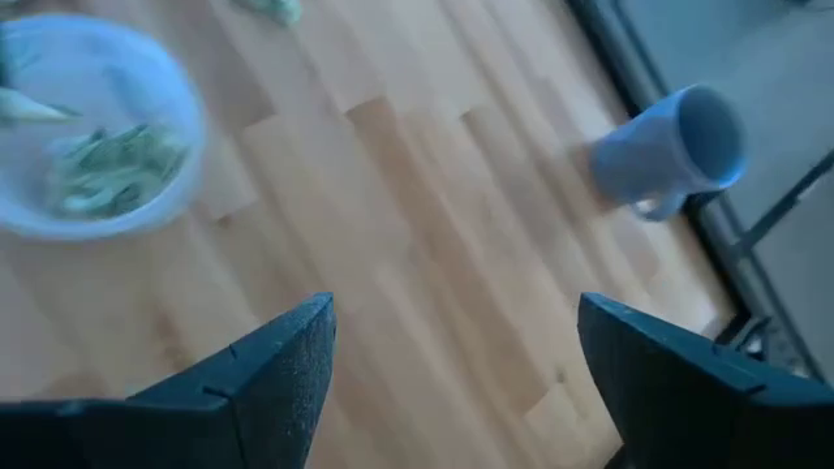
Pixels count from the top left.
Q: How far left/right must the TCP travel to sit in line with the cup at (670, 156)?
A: Right 18.5 cm.
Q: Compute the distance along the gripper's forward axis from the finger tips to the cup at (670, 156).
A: 24.0 cm.
